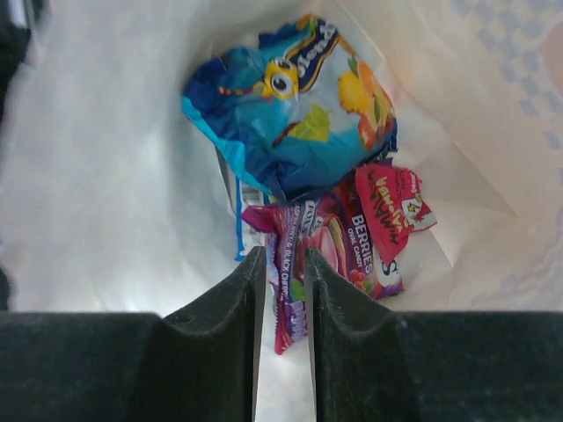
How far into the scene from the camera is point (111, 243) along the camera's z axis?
319 millimetres

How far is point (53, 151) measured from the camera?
315 millimetres

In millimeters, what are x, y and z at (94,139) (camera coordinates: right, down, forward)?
(-183, -72, 324)

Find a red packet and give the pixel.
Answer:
(391, 207)

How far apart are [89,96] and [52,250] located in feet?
0.487

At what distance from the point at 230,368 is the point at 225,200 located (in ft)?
0.958

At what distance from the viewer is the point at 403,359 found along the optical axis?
35 millimetres

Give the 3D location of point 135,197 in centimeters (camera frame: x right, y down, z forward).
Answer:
(-14.5, -1.8, 32.8)

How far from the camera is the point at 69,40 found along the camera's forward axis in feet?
1.075

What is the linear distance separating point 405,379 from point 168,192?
0.329 m

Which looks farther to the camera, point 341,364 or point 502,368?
point 341,364

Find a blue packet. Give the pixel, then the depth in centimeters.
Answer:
(290, 105), 28.8 centimeters

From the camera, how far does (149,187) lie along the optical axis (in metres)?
0.332

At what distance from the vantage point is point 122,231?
12.68 inches

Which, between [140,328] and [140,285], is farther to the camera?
[140,285]

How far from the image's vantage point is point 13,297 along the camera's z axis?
0.293 m

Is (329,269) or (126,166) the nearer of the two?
(329,269)

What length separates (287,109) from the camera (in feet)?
0.943

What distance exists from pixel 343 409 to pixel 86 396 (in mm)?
53
